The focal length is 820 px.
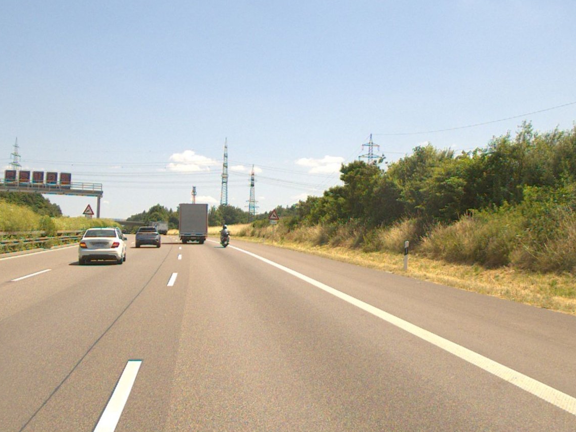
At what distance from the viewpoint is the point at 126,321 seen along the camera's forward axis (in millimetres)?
13262

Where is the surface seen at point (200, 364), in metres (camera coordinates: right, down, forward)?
(-0.98, 1.58, 9.03)

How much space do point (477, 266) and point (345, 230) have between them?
30012 millimetres

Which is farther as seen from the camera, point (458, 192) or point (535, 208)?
point (458, 192)

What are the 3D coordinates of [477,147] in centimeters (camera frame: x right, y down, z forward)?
(933, -323, 4098)

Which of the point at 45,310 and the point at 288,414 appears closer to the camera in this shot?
the point at 288,414

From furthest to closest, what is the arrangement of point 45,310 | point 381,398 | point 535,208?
point 535,208
point 45,310
point 381,398

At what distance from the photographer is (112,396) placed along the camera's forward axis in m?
7.28

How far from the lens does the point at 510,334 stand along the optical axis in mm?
12168

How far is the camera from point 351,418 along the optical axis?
6.71 metres

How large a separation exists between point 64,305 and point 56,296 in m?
2.32

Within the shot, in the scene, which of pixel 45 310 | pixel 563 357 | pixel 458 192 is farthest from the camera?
pixel 458 192

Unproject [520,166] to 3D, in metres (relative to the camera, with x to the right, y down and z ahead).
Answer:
(10.31, -2.12, 37.07)

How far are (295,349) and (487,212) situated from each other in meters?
26.5

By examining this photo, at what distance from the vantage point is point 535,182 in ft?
113

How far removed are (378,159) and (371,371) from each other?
49875 millimetres

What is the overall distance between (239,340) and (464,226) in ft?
84.0

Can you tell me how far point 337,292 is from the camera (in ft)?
64.1

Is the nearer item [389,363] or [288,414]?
[288,414]

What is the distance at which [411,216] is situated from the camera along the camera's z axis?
46595 mm

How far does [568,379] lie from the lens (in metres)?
8.56

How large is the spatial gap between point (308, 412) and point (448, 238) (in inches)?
1112

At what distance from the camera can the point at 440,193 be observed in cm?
4059
